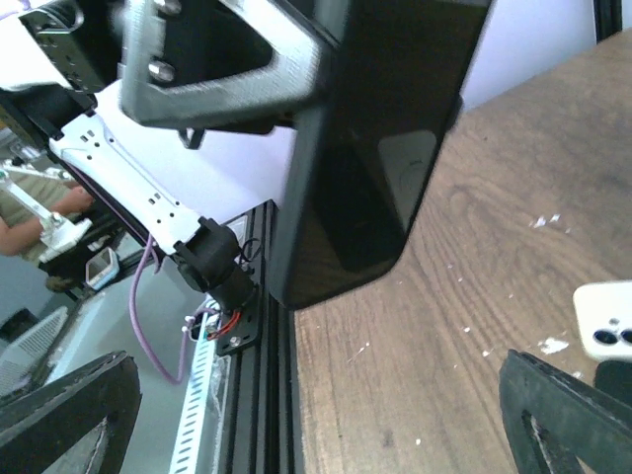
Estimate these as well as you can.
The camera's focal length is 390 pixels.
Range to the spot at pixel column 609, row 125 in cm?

50.7 cm

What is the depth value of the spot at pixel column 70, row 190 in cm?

139.1 cm

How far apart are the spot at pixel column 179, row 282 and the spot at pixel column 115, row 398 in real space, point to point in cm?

73.0 cm

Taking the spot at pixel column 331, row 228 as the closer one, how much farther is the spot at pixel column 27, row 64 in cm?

20.7 cm

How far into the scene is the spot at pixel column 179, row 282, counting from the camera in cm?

77.5 cm

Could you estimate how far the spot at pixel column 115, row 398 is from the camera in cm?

8.4 cm

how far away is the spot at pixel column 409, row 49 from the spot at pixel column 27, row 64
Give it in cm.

37.4 cm

